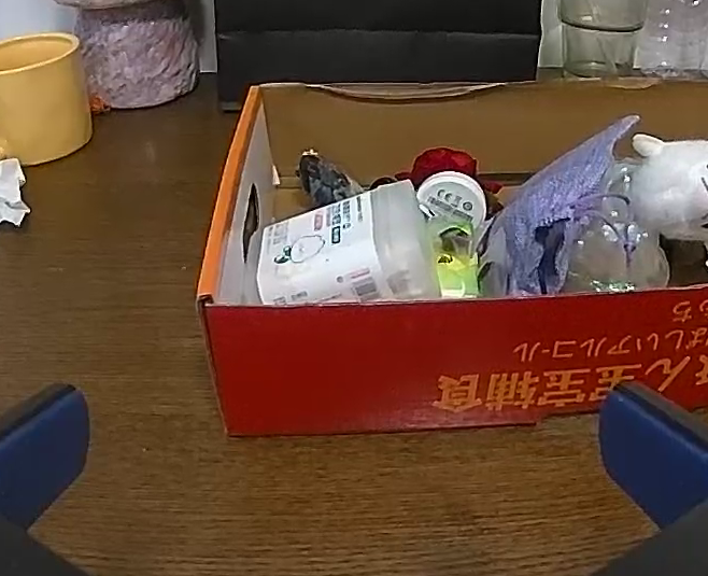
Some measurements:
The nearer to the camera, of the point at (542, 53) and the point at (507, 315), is the point at (507, 315).
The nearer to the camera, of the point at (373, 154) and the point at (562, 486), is the point at (562, 486).
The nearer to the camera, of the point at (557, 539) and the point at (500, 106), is the point at (557, 539).
